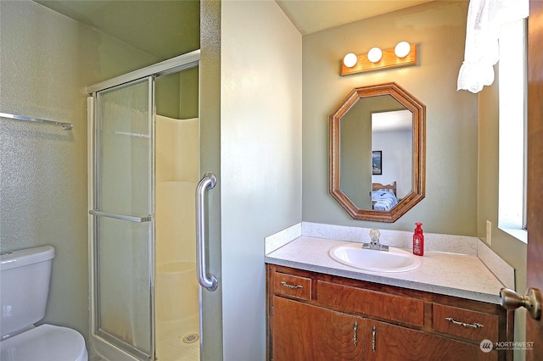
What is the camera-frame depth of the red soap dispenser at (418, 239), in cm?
153.4
